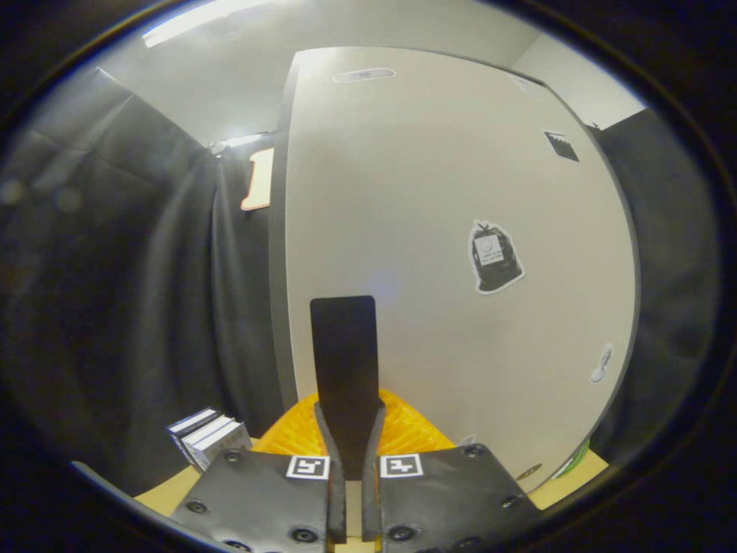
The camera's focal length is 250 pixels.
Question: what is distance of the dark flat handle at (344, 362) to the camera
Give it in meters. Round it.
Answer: 0.11 m or so.

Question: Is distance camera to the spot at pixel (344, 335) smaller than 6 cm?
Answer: No

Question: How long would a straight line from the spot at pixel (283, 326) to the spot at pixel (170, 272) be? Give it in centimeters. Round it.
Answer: roughly 65 cm

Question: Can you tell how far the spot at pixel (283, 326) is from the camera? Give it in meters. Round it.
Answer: Looks like 0.16 m.

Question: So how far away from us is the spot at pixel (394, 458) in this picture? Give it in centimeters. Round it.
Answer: I'd estimate 6 cm.

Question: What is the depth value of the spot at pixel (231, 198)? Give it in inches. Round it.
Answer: About 31 in.

